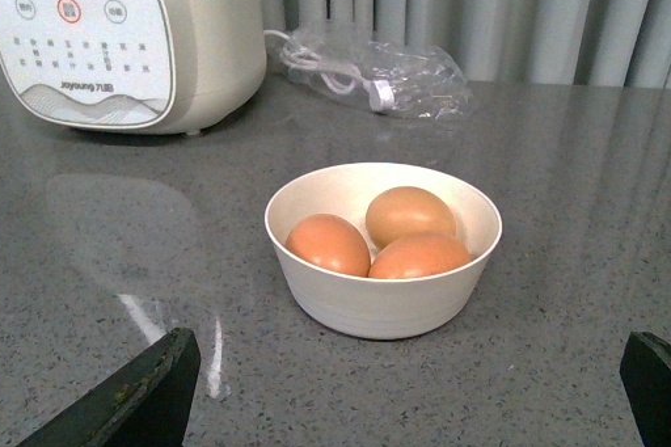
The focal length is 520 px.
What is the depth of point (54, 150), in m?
0.461
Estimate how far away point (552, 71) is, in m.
0.678
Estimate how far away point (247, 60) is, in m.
0.491
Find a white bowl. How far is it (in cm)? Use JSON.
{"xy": [362, 307], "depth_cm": 23.3}
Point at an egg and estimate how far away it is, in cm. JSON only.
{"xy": [324, 240], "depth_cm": 25.5}
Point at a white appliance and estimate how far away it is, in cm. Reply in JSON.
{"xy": [123, 11], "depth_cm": 38.8}
